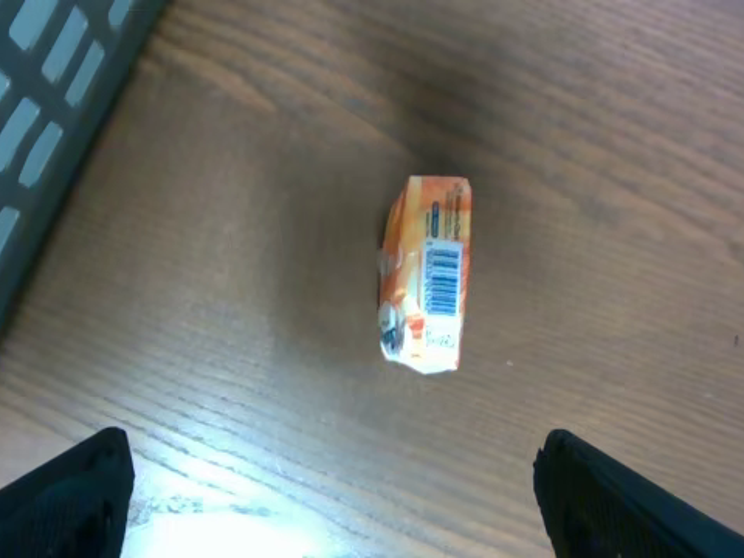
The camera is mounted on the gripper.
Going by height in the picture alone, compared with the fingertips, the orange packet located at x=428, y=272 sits higher.
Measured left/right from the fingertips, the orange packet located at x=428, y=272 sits 39 mm to the right.
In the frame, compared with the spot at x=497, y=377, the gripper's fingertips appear lower.
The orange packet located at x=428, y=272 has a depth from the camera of 193 mm.
